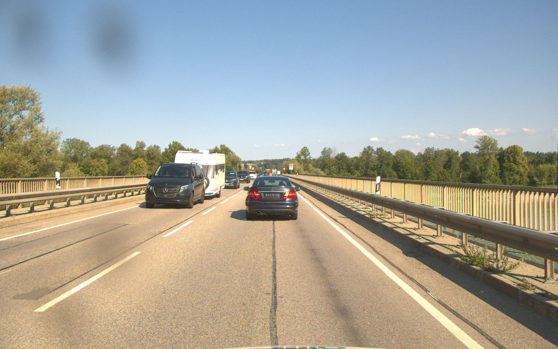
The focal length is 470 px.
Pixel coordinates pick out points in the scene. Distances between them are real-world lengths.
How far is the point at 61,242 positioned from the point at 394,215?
891cm

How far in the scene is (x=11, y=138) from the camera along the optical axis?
21.8 m

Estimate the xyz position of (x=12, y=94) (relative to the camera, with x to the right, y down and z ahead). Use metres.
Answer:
(-12.92, -3.52, 22.40)

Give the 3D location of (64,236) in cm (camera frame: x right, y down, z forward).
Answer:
(-502, 142, 1076)

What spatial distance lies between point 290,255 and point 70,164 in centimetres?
1842

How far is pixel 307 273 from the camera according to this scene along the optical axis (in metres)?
6.85

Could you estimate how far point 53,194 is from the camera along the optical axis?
1569cm

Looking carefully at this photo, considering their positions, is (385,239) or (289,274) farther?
(385,239)

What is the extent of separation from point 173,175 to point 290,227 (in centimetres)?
921

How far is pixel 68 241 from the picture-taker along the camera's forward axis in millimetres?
9837

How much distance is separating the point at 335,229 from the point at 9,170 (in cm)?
1506

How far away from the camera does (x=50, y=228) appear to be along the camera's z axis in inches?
482

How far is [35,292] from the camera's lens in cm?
589

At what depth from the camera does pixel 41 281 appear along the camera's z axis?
6.57 metres

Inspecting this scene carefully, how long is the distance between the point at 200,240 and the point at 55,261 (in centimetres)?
303

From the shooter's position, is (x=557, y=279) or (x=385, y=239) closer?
(x=557, y=279)

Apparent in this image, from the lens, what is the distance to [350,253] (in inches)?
333

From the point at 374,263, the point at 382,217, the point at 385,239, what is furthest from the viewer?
the point at 382,217

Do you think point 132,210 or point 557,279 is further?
point 132,210

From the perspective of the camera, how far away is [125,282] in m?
6.38

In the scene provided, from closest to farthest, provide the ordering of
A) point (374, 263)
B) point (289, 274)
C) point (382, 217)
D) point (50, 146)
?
point (289, 274), point (374, 263), point (382, 217), point (50, 146)

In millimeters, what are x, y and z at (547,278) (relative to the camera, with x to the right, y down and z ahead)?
(3280, 1266, 5823)

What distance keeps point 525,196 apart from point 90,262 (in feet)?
25.8
